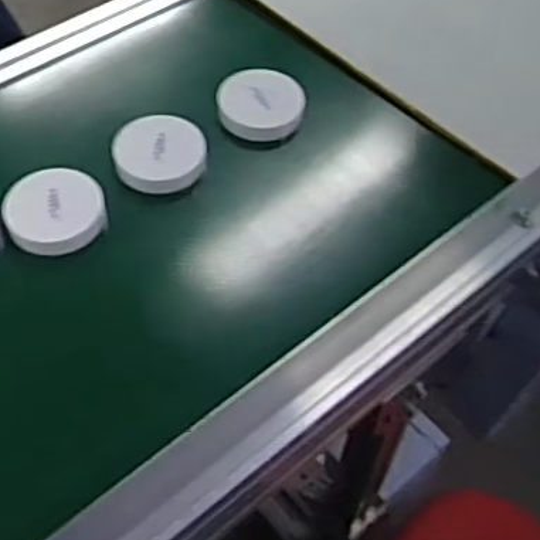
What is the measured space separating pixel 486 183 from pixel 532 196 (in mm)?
53

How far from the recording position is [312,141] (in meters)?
0.750

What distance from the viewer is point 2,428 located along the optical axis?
723 mm

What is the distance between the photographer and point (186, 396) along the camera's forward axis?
729 millimetres

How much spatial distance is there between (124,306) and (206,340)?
80mm

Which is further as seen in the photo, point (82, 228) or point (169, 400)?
point (169, 400)

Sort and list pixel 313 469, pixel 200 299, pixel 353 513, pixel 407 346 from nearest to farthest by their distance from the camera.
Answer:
pixel 407 346 < pixel 200 299 < pixel 353 513 < pixel 313 469

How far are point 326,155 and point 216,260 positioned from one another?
142mm

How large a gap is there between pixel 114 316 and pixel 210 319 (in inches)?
3.44

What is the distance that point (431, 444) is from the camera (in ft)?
3.479

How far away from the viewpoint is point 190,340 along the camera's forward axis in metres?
0.725

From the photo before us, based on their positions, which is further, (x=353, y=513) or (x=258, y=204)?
(x=353, y=513)

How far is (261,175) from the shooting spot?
749 mm

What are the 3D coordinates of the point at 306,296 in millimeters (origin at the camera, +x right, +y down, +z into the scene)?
(32, 23, 700)

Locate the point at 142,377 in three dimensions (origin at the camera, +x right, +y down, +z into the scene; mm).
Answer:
(-114, 96, 724)

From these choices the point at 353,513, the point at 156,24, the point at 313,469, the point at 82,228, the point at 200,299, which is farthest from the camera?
the point at 313,469

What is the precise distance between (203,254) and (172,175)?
96mm

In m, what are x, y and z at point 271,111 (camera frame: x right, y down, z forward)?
(0.001, -0.147, 0.735)

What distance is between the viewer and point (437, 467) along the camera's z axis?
110.5 centimetres

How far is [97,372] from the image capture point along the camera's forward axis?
0.725 meters

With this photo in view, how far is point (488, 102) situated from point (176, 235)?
0.375 meters

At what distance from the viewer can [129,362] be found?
28.66 inches

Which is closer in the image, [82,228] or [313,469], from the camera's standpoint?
[82,228]
